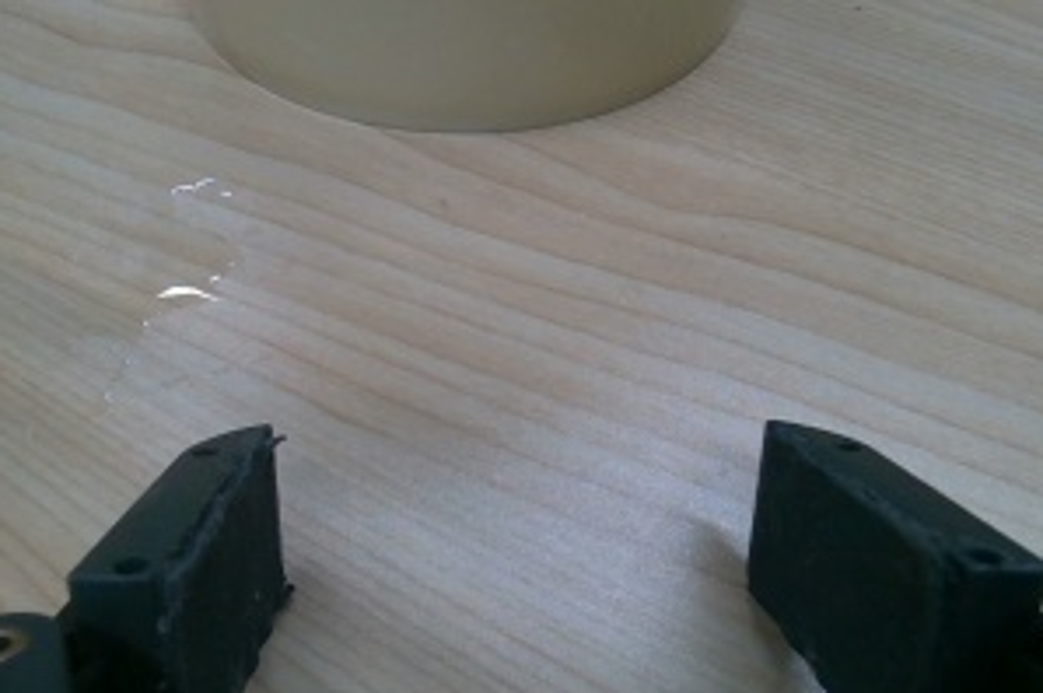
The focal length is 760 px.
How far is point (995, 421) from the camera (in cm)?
11.9
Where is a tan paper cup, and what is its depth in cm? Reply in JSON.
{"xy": [435, 64], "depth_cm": 14.0}
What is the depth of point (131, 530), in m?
0.065
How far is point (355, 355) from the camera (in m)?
0.125
